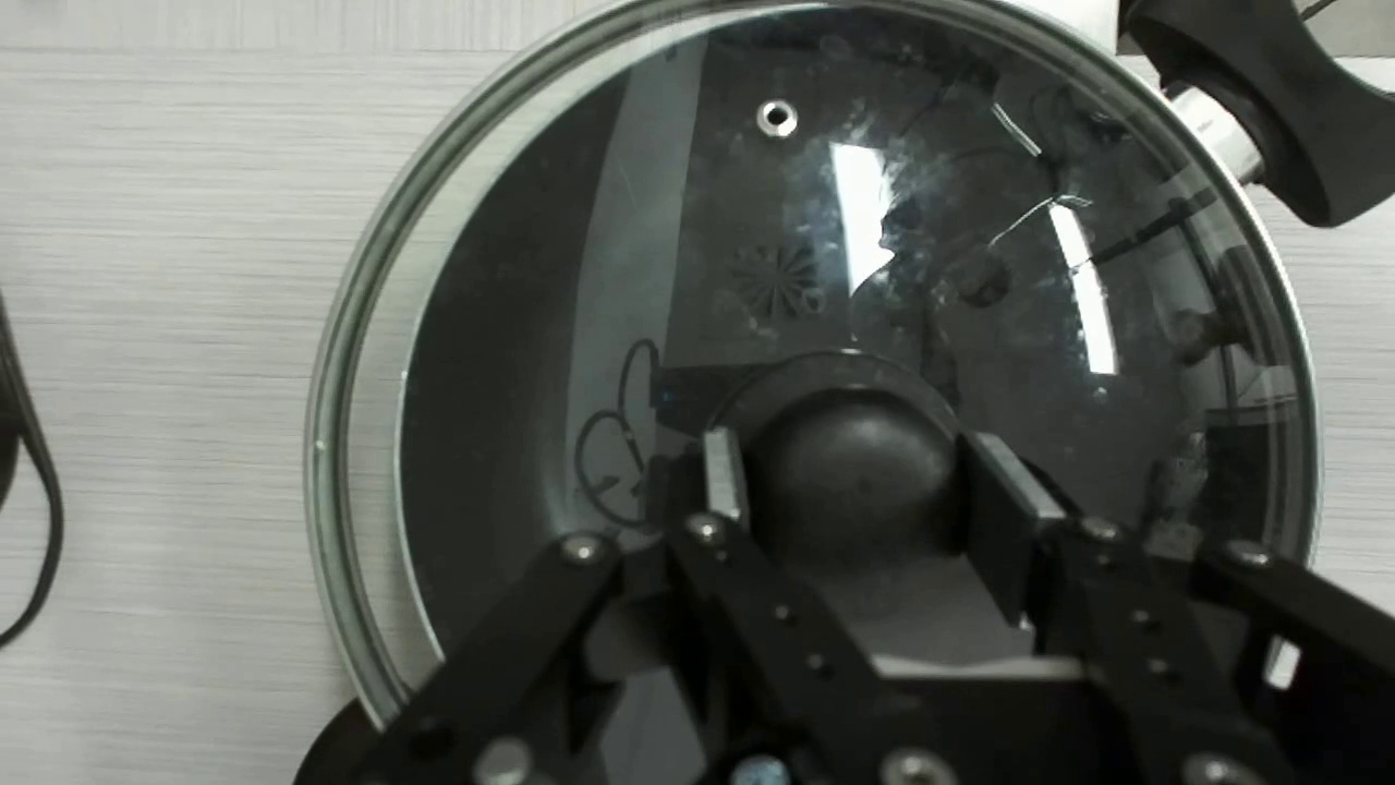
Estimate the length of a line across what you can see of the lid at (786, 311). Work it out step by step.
True size ≈ 24.4 cm
Edge pixels: (313, 395), (1260, 229)
Apparent size = √((1260 − 313)² + (395 − 229)²) = 961 px
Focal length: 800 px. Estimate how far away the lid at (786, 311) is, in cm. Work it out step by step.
Distance from the camera = focal length × true size ÷ apparent size = 800 × 24.4 ÷ 961 = 20.3 cm
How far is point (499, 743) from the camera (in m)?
0.084
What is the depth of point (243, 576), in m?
0.339
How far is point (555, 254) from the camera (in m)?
0.208
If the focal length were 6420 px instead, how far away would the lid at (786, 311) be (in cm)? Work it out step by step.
Distance from the camera = focal length × true size ÷ apparent size = 6420 × 24.4 ÷ 961 = 163.0 cm
